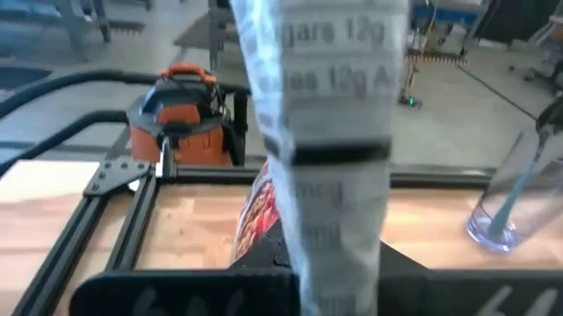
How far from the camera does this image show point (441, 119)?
2.501m

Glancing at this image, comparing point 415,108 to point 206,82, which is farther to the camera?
point 415,108

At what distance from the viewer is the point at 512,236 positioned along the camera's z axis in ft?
1.132

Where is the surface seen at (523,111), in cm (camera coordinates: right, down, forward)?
(244.0, -49.7, 286.9)

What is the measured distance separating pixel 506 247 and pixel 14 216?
0.585 m

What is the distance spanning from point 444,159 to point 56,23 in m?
3.540

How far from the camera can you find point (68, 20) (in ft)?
8.353

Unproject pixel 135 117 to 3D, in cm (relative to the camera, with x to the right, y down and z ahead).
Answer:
(-65.3, -19.1, 124.3)

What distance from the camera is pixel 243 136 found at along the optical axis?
1.410 m

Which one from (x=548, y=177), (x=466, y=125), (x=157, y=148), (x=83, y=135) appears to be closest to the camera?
(x=548, y=177)

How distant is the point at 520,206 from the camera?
32.4 centimetres

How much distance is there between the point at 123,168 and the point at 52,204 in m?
0.085

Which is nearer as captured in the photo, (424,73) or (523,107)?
(523,107)

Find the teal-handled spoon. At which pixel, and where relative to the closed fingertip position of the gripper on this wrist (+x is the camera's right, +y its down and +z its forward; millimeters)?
(519, 189), offset (258, 13, 211)

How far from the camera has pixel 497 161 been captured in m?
2.087

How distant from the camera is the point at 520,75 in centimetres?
373.9

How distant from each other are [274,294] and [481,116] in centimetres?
323.7

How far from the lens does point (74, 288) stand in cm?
26.5
